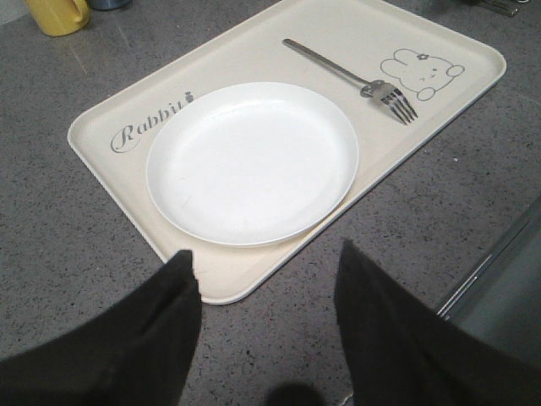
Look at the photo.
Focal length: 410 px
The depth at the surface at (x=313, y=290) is 11.7 inches.
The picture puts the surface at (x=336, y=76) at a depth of 17.0 inches.
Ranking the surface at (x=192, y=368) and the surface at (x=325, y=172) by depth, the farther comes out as the surface at (x=325, y=172).
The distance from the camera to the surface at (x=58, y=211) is 14.4 inches.
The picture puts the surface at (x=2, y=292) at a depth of 12.7 inches.
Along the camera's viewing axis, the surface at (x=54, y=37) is 21.4 inches out.
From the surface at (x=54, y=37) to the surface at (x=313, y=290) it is 18.8 inches.
